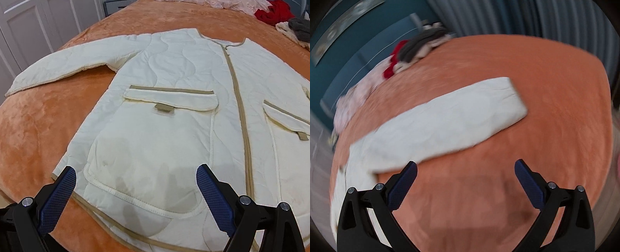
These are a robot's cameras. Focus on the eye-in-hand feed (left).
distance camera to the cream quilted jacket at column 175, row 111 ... 9.4 inches
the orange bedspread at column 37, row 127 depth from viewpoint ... 9.8 inches
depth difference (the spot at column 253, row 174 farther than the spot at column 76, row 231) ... 1.0 inches
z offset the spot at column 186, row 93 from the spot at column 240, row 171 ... 3.5 inches
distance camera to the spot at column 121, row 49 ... 14.1 inches
